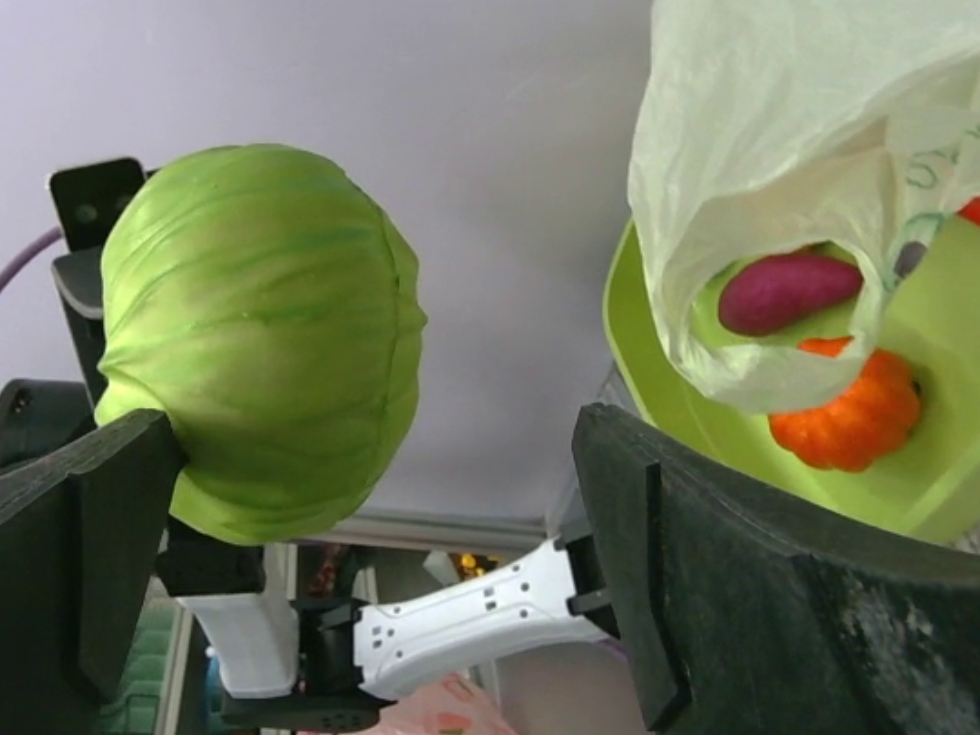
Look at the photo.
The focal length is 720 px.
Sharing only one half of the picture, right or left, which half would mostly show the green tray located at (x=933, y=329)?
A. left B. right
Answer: B.
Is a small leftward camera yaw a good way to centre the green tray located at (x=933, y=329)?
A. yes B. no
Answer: B.
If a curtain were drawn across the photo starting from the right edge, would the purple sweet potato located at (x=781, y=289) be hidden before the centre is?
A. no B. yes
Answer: B.
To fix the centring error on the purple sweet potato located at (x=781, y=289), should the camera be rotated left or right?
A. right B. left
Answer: A.
